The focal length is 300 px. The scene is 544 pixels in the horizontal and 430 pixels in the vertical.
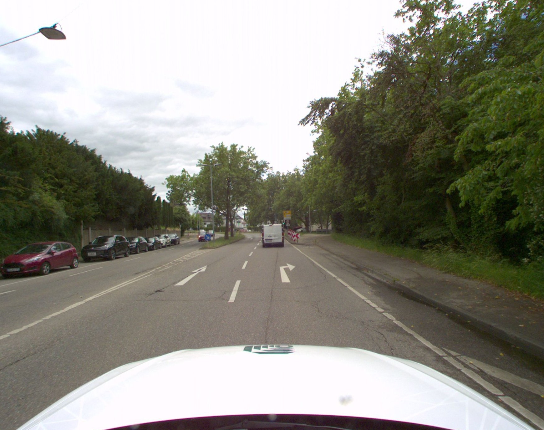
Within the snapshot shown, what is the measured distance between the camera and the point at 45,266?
43.1ft

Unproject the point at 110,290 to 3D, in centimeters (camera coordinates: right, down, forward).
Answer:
(-449, 207, 819)

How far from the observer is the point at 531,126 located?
5569mm

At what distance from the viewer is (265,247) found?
24425 mm

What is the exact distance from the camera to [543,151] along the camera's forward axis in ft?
17.1

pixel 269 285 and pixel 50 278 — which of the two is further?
pixel 50 278

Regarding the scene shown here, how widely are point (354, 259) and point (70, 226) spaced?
19097 mm

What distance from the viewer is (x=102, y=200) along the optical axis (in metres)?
26.3

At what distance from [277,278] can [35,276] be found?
10833 mm

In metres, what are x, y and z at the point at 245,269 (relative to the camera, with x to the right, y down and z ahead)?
(-1.06, 2.10, 11.53)

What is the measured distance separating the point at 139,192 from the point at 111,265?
16836 millimetres

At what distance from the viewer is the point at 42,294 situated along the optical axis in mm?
8037

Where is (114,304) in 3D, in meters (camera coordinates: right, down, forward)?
(-3.49, 1.96, 6.53)

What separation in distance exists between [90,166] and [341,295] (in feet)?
76.9

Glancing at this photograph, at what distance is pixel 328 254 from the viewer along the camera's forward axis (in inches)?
708

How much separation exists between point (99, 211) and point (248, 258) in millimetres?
17309

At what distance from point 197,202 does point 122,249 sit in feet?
51.2

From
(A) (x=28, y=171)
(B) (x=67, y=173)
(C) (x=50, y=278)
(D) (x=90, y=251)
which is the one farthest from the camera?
(B) (x=67, y=173)

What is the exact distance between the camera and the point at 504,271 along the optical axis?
23.8 feet

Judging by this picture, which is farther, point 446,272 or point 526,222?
point 446,272

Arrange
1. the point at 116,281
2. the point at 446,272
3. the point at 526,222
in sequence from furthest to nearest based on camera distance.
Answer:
the point at 116,281 > the point at 446,272 > the point at 526,222

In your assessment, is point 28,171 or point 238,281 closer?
point 238,281

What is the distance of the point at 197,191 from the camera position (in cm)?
3890
